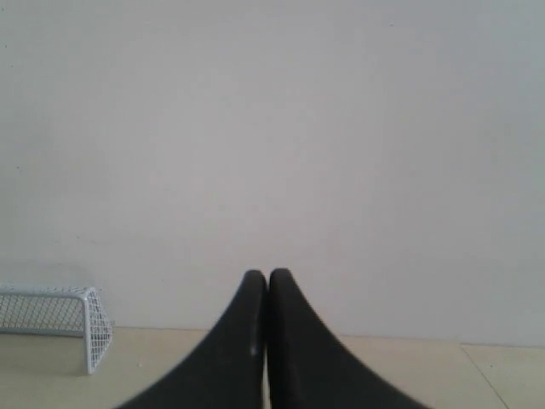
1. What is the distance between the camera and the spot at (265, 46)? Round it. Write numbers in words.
Fifty-eight centimetres
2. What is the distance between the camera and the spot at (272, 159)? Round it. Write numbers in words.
Sixty-two centimetres
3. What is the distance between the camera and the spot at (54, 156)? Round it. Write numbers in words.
Sixty-two centimetres
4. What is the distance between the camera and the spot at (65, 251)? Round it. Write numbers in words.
Sixty-seven centimetres
